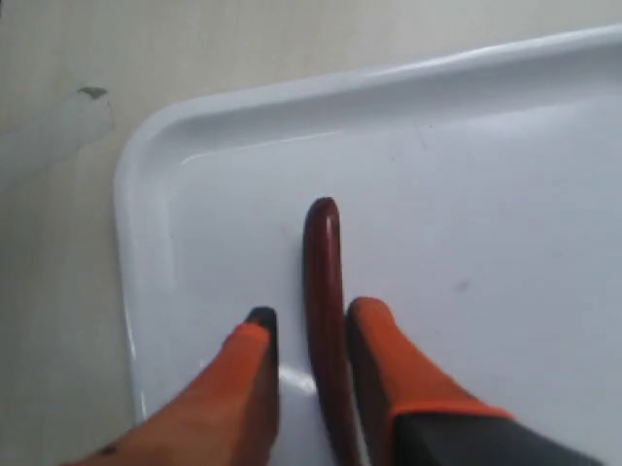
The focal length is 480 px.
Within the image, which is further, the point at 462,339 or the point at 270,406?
the point at 462,339

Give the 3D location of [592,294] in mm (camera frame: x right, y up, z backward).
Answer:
(88, -25, -150)

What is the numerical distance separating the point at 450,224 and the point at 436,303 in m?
0.026

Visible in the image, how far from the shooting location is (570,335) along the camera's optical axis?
0.150m

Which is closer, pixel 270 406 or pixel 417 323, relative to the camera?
pixel 270 406

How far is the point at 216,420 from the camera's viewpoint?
0.232 feet

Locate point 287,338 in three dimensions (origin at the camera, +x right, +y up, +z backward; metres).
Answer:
(-0.008, -0.043, -0.165)

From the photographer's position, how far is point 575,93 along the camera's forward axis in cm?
15.4

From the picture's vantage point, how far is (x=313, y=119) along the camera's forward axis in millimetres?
167

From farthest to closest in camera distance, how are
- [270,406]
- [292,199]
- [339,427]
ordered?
[292,199] > [339,427] > [270,406]

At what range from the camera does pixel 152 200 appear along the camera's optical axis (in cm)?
17.8

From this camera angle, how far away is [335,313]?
144 mm

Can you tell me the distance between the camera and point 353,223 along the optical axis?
0.164m

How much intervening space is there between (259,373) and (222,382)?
1.2 cm

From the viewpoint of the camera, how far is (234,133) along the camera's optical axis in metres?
0.172

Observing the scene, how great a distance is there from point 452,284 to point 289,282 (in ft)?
0.180

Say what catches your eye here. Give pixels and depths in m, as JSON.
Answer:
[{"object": "tray", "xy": [487, 193], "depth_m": 0.157}, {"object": "dark handle", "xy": [323, 261], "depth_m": 0.144}]

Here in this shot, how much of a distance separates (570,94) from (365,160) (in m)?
0.068
